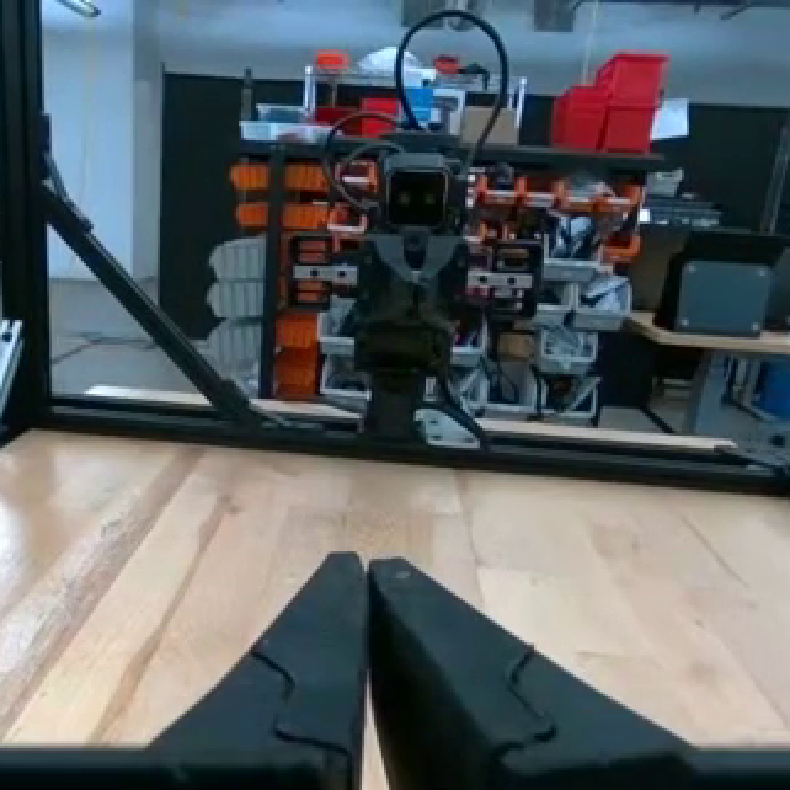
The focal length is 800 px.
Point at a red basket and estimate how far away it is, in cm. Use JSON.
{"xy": [631, 75], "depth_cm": 193.2}
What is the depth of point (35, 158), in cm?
70.2
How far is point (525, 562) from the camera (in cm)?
56.2
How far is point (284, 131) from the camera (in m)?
2.415
